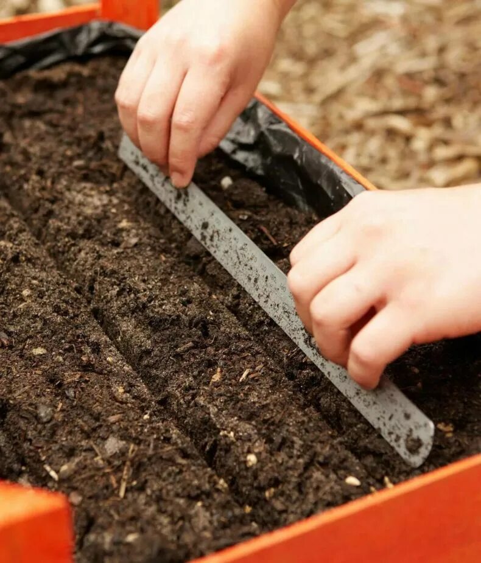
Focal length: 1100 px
[request] How much more distant than the spot at (335,321) is the soil-covered ruler located at (282,305)? Reply in plain English.
[reply] The offset in depth of the soil-covered ruler located at (282,305) relative to the spot at (335,321) is 11.9 centimetres.
[request] Guess how far the twig in soil located at (126,472) is from the lens. Reply in plain English.
[reply] Relative to the camera, the twig in soil located at (126,472) sits at a depth of 58.8 centimetres.
[request] Depth to the spot at (69,73), please. Reply in plain English.
[reply] The range from the camera to the spot at (69,73) is 91.5 centimetres.
[request] How far away does the spot at (92,262) sit from the point where this was shot? Reply in plain English.
[reply] The picture puts the spot at (92,262) at a depth of 72.7 centimetres.
[request] the depth at the spot at (142,283)? Reply in plain English.
[reply] The spot at (142,283) appears at a camera distance of 70.4 centimetres.
[request] If you measured straight from the soil-covered ruler located at (282,305) to the twig in soil located at (126,472) with a ruler, what would you get? Reply in plain English.
[reply] As the crow flies, the soil-covered ruler located at (282,305) to the twig in soil located at (126,472) is 15.3 centimetres.
[request] how far is it the spot at (335,321) to the spot at (142,283)
Reply in plain English.
[reply] In the real scene, the spot at (335,321) and the spot at (142,283) are separated by 18.3 centimetres, point to point.
